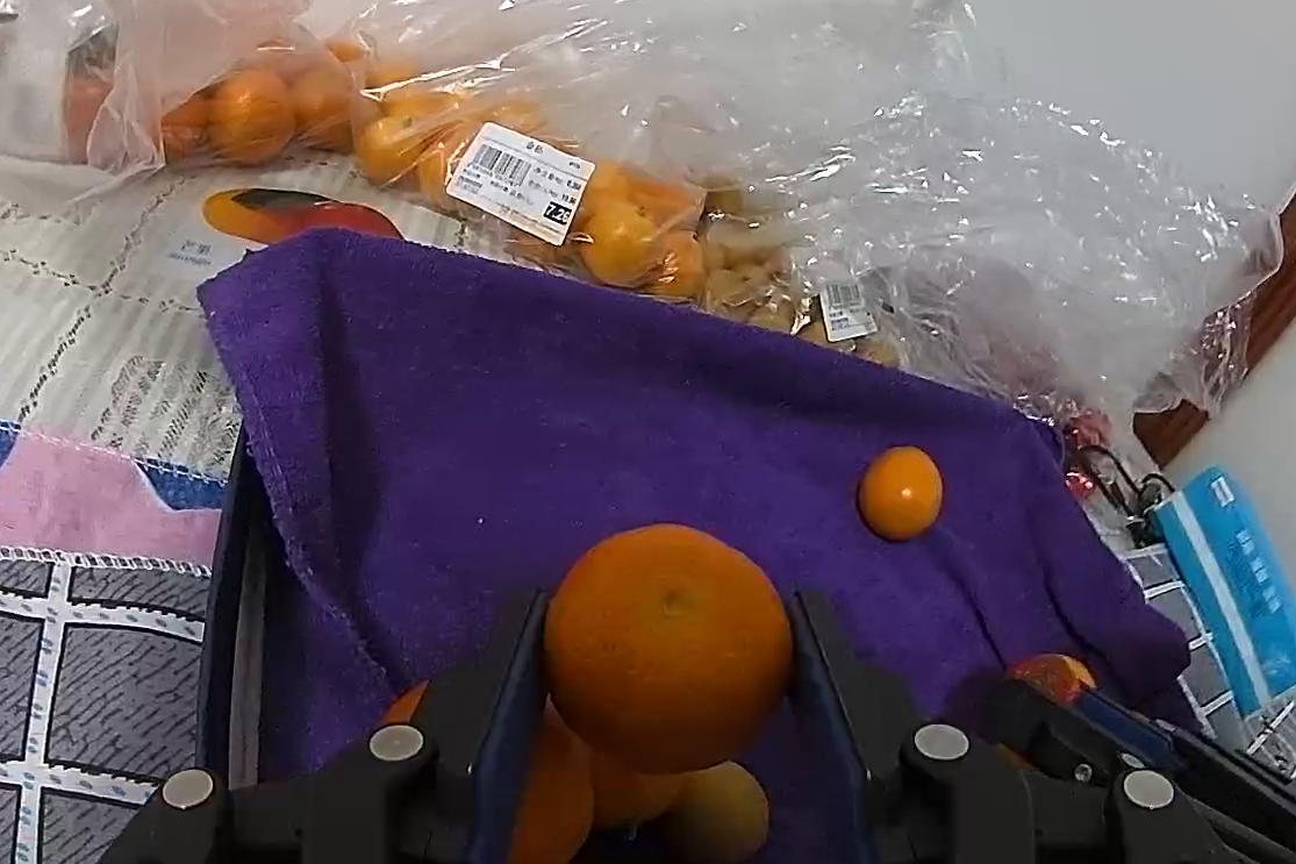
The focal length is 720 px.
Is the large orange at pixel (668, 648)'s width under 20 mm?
no
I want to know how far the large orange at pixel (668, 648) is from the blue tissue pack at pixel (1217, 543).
419 mm
